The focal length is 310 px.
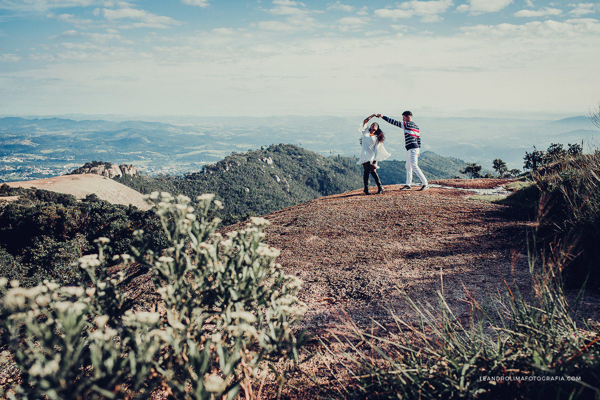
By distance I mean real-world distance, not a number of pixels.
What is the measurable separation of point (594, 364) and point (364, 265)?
11.3 ft

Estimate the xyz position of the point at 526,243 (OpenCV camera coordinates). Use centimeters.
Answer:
(406, 79, 554)

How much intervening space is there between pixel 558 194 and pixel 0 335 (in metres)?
9.98

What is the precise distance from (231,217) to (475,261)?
120 ft

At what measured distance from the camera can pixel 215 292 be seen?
2.38 meters

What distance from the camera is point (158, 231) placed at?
15914mm

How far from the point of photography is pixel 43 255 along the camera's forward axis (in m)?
16.5

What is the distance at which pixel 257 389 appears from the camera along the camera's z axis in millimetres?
2879

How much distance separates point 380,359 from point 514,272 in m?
2.83

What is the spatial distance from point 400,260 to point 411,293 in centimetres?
120

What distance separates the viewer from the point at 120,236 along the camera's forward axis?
16.6m

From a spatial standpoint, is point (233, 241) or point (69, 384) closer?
point (69, 384)

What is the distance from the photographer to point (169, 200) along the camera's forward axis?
7.54ft

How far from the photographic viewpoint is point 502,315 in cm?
333

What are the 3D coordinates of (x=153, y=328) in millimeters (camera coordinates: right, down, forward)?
(-1133, 996, 2385)

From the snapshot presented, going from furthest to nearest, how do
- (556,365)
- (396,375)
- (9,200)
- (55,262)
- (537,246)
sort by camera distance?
(9,200), (55,262), (537,246), (396,375), (556,365)

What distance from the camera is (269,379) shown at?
3.05 metres

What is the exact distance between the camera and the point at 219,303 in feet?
7.64

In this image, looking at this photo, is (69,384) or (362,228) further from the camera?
(362,228)

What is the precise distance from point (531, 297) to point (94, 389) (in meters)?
3.22

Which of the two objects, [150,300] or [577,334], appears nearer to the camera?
[577,334]

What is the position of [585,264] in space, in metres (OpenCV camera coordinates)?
(3.79, 0.86, 4.09)

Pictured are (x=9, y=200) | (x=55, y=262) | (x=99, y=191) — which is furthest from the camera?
(x=99, y=191)
